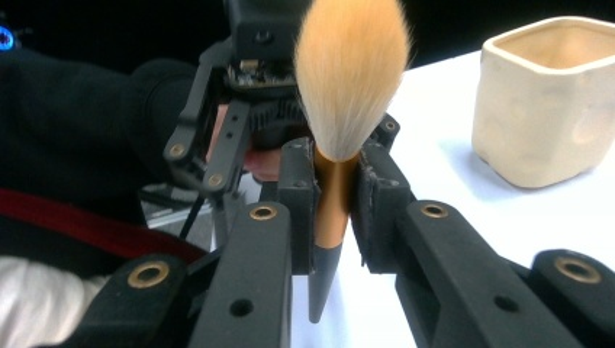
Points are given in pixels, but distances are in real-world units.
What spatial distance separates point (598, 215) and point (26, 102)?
47.6cm

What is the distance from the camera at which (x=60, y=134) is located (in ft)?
0.899

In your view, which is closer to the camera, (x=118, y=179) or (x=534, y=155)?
(x=534, y=155)

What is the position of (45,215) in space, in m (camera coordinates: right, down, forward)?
(-0.241, 0.038, 0.289)

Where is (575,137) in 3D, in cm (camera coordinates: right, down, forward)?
(19.8, -2.8, 23.0)

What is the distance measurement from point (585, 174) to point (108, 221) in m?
0.463

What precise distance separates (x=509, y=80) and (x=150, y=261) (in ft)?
0.869

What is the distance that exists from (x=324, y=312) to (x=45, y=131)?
28.2cm

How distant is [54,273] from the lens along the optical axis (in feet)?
0.943

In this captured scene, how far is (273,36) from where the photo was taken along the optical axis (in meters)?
0.150

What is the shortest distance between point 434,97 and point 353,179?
0.372 m

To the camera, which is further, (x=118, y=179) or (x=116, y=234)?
(x=116, y=234)

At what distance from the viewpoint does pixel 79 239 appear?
310 millimetres

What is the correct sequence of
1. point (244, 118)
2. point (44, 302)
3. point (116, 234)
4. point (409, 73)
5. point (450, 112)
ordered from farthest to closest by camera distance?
point (409, 73) > point (450, 112) > point (116, 234) > point (44, 302) > point (244, 118)

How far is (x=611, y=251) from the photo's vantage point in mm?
219

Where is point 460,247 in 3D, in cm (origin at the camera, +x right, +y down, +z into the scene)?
(3.1, 1.4, 6.2)

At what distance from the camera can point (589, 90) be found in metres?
0.206

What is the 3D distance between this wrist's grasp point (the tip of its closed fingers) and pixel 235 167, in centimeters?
5.2

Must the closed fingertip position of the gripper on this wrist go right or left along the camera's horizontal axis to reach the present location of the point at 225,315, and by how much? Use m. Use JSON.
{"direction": "left", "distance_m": 0.021}

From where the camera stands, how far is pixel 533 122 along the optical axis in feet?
0.749

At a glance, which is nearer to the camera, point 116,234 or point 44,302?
point 44,302

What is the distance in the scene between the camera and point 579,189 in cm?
26.2

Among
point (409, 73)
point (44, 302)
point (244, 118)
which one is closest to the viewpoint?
point (244, 118)

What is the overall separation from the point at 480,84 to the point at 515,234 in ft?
0.413

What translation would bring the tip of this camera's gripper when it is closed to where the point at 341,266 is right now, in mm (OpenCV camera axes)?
(20, 67, 148)

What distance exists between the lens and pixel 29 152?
27.4 centimetres

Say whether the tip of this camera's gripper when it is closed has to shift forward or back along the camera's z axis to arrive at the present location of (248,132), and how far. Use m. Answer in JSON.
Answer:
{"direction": "forward", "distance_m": 0.042}
